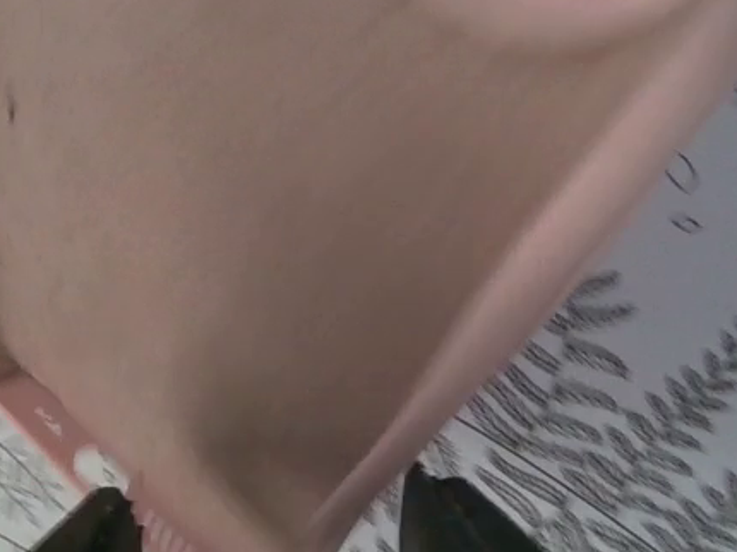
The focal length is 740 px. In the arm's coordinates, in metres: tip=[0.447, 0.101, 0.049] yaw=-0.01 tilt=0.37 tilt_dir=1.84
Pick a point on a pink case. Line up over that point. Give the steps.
Pink case: at (300, 114)
Where the gripper would land: (310, 436)
Gap right in the picture ≈ -0.001 m
Gap up in the picture ≈ 0.056 m
Picture right, in the arm's axes = (cos(yaw), sin(yaw)) = (cos(-0.01), sin(-0.01)) = (1.000, -0.010)
Picture up, in the arm's axes = (-sin(yaw), cos(yaw)) = (0.010, 1.000)
Move = gap right × picture right + gap up × picture up = -0.001 × (1.000, -0.010) + 0.056 × (0.010, 1.000) = (0.000, 0.056) m
Target = tip + move = (0.447, 0.101) + (0.000, 0.056) = (0.447, 0.157) m
Length of the move = √(0.000² + 0.056²) = 0.056 m
Already lined up (within 0.02 m)? 0.056 ≥ 0.02, so no
